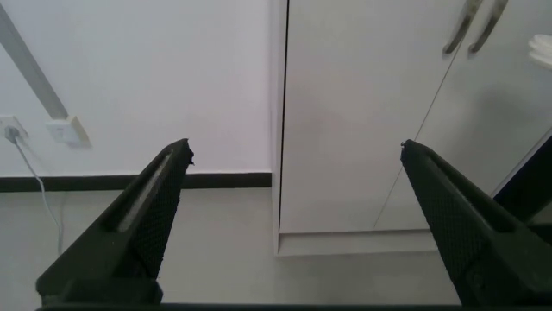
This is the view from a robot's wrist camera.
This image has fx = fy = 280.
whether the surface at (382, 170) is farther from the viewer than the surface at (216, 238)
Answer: no
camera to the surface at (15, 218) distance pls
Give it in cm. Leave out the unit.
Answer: 95.1
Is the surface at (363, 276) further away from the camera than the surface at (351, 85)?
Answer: yes
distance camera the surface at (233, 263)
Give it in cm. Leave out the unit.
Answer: 87.7
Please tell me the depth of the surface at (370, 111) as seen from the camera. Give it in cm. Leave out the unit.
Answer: 50.1
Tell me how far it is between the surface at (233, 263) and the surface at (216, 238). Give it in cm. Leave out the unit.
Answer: 10.1
